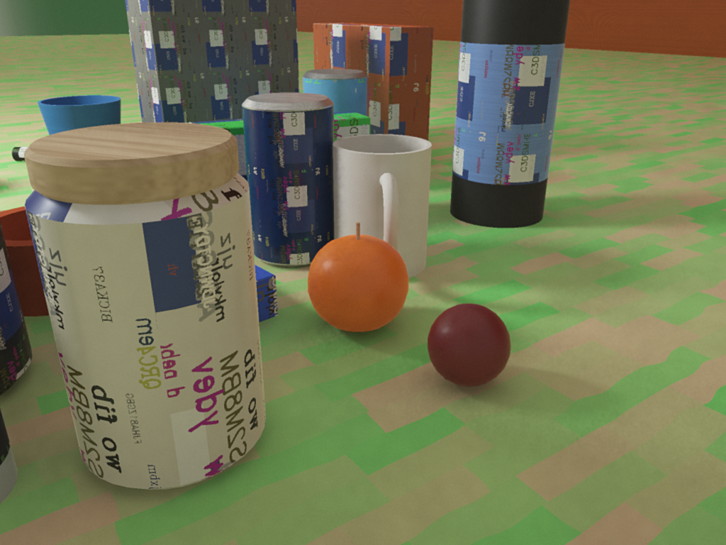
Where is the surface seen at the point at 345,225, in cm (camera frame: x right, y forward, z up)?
(-1.2, 43.7, 3.4)

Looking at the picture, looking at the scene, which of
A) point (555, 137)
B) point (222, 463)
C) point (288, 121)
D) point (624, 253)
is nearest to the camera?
point (222, 463)

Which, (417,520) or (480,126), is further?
(480,126)

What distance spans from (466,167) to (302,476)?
1.183 ft

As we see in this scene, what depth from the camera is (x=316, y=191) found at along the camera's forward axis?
0.443m

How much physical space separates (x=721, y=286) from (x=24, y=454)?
444 millimetres

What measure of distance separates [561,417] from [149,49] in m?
0.528

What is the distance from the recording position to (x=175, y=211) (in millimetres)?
206

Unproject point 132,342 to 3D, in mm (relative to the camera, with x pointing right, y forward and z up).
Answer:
(-82, 216, -25)

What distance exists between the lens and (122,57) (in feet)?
7.904

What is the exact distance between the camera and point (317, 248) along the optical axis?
0.460m

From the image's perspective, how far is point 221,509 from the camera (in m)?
0.241

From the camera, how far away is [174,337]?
8.65 inches

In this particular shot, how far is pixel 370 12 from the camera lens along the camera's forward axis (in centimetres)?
434.1

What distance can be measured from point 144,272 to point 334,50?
2.215ft

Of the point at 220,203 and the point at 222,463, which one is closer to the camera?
the point at 220,203

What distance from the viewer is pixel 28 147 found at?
212mm

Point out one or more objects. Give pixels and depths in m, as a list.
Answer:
- jar (150,296): 0.211 m
- mug (366,196): 0.419 m
